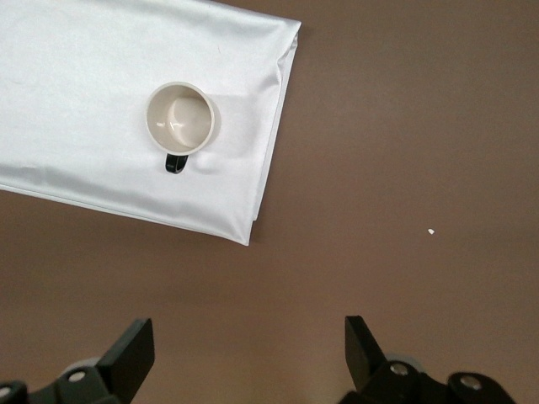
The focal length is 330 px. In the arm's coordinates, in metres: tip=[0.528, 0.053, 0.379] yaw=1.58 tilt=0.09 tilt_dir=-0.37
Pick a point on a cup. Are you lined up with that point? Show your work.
Cup: at (180, 114)
Spot straight below the gripper: (270, 193)
Offset right in the picture: about -0.139 m
Offset up in the picture: about 0.129 m
Picture right, in the arm's axes = (cos(yaw), sin(yaw)) = (cos(1.58), sin(1.58)) = (-0.009, 1.000)
Picture up, in the arm's axes = (-sin(yaw), cos(yaw)) = (-1.000, -0.009)
Move = offset right * picture right + offset up * picture up = -0.139 * (-0.009, 1.000) + 0.129 * (-1.000, -0.009) = (-0.128, -0.140) m
Goal = tip + move = (0.528, 0.053) + (-0.128, -0.140) = (0.400, -0.087) m
Length of the move = sqrt((-0.128)^2 + (-0.140)^2) = 0.190 m
Lined up (within 0.02 m)? 0.190 >= 0.02, so no
